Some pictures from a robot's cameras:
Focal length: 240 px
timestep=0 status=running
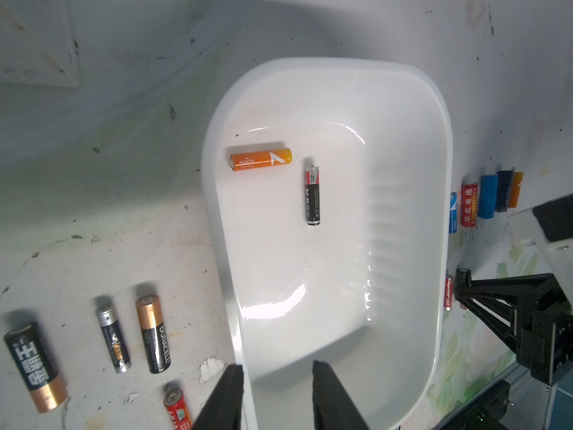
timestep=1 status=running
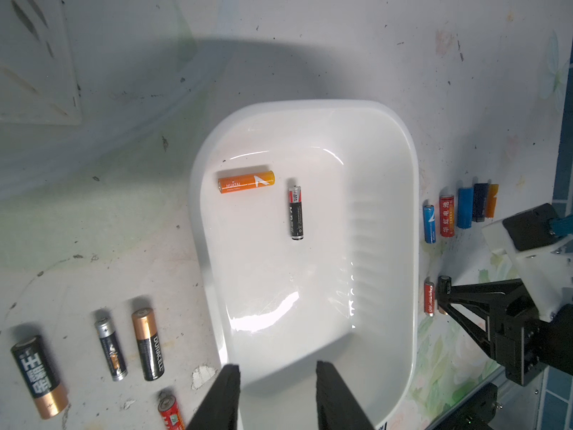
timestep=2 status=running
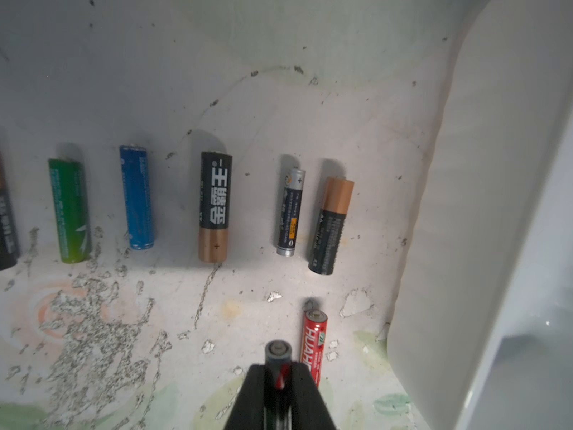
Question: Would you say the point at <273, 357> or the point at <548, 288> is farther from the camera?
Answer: the point at <548, 288>

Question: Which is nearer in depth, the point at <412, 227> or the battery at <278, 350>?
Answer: the battery at <278, 350>

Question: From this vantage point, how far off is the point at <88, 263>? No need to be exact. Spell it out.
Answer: one hundred sixteen millimetres

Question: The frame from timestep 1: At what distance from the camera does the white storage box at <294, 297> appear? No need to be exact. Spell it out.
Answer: two hundred nineteen millimetres

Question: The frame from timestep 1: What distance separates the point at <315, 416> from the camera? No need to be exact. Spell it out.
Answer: two hundred twenty-seven millimetres

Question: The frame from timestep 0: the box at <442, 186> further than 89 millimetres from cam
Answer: yes

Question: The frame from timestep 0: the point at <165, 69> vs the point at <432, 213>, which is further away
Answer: the point at <432, 213>

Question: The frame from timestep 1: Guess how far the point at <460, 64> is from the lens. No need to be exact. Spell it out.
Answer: two hundred eighty-seven millimetres

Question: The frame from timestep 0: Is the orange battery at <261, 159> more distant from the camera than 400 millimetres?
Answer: no

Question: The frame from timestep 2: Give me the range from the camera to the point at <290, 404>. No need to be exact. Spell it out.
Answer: eighty-three millimetres

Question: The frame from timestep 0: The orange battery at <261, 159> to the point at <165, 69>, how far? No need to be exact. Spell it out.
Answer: seventy-four millimetres

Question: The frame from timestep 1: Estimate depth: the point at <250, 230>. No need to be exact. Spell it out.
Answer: one hundred ninety-three millimetres

